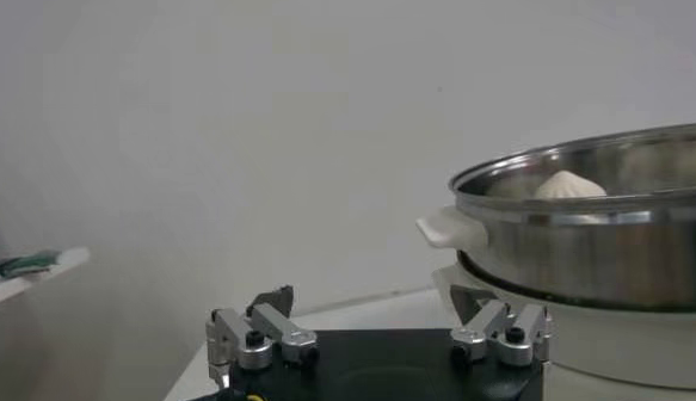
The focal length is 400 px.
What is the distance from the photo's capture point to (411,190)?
2.156 feet

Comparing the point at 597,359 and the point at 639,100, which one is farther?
the point at 639,100

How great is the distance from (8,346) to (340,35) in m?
0.811

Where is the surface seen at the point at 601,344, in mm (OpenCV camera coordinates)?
(167, 95, 257)

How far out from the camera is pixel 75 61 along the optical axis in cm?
61.9

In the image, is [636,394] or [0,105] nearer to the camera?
[636,394]

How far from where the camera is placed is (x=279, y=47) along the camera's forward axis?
2.014ft

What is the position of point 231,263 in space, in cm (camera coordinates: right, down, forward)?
(-20.3, 10.9, 68.2)

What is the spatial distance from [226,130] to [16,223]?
40.4cm

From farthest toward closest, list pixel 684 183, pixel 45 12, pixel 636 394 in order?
pixel 45 12, pixel 684 183, pixel 636 394

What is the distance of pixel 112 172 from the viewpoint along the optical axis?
2.142 feet

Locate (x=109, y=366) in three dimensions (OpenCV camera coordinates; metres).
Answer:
(-0.443, 0.308, 0.723)

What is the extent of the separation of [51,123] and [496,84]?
72.0 cm

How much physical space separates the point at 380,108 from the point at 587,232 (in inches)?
17.11

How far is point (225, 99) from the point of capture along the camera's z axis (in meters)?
0.629

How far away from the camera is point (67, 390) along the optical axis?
0.732 metres

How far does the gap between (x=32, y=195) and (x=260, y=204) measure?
38.7 cm

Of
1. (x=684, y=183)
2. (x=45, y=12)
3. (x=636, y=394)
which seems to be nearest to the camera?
(x=636, y=394)

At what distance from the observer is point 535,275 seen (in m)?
0.272

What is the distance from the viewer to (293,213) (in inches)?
26.17

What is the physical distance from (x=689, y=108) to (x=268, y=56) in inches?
26.59

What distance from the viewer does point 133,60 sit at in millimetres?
618
